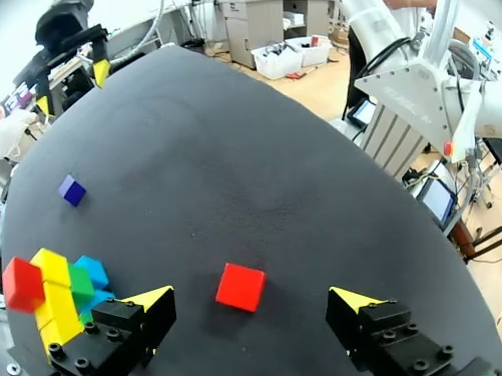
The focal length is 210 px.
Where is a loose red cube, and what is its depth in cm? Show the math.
Pixel: (240, 287)
Edge pixels: (220, 280), (262, 293)
Size in the image = sqrt((262 - 220)^2 + (293 - 280)^2) = 44 px
Actual size: about 3.2 cm
Distance = focal length * actual size / size in the image = 210 * 3.2 / 44 = 15.3 cm
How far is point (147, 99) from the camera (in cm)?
32.7
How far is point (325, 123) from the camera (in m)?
0.256
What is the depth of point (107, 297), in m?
0.163
